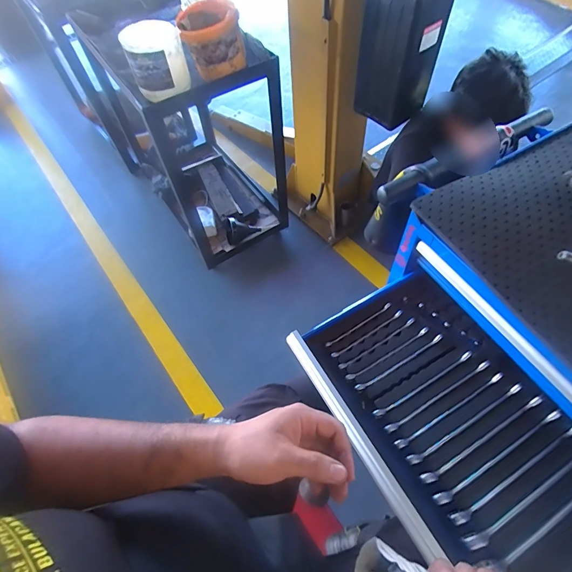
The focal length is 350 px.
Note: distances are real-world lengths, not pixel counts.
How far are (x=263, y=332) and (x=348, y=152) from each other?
3.049 feet

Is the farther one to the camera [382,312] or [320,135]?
[320,135]

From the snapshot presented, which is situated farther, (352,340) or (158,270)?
(158,270)

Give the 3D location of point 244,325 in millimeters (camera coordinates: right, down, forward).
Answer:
(-197, 187, 1690)

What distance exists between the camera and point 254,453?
1.040ft

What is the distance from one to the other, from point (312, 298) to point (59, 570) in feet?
5.161

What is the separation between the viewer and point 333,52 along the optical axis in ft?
4.265

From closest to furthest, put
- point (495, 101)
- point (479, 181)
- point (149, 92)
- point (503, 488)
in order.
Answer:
point (503, 488) → point (479, 181) → point (495, 101) → point (149, 92)

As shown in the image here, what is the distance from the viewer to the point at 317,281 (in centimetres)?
181.1

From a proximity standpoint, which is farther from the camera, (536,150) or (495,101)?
(495,101)

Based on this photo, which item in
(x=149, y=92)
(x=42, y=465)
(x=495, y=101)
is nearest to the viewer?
(x=42, y=465)

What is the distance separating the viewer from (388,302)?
2.222ft

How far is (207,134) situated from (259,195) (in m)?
0.703

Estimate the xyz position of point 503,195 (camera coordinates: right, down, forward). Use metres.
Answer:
(0.354, -0.147, 0.575)

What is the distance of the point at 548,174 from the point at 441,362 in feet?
1.208

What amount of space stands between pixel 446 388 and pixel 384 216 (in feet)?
1.421

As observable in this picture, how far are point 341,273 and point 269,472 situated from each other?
62.14 inches

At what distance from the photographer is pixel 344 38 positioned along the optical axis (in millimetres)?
1259

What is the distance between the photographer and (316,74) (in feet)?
5.135

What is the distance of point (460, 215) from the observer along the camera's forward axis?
1.821 ft

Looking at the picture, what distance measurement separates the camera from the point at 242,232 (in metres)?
1.777

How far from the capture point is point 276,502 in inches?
21.45

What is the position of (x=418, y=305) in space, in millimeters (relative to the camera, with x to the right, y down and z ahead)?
(255, 37, 679)
